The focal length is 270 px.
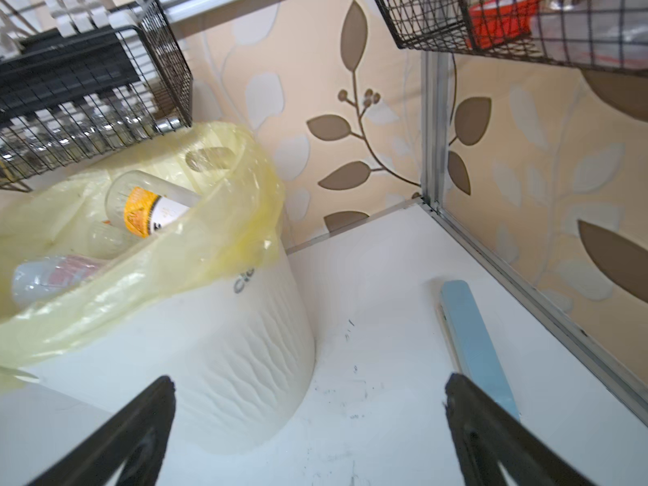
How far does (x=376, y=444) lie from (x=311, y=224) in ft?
1.246

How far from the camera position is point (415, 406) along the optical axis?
33.4 centimetres

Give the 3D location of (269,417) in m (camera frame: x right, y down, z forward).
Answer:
(-0.064, 0.189, 0.317)

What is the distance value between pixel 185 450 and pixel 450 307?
1.254 ft

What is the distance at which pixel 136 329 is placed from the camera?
6.36 inches

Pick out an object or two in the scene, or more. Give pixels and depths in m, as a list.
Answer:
- reddish label [78, 269]: 0.224 m
- bin wall [215, 361]: 0.219 m
- flat pale-blue case [472, 344]: 0.312 m

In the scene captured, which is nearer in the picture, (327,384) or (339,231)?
(327,384)

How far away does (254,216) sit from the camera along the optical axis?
19.9 centimetres

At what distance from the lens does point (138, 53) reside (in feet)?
0.730

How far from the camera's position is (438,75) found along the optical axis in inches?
18.21

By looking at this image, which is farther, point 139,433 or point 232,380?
point 232,380

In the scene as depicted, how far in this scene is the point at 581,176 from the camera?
12.91 inches

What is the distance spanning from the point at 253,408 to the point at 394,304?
24.7 cm

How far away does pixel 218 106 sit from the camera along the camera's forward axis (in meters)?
0.414

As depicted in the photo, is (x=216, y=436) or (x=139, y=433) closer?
(x=139, y=433)

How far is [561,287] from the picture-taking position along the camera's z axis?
409 mm

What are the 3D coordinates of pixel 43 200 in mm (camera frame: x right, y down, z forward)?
(-301, -42, 275)

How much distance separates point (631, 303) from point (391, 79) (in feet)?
1.396
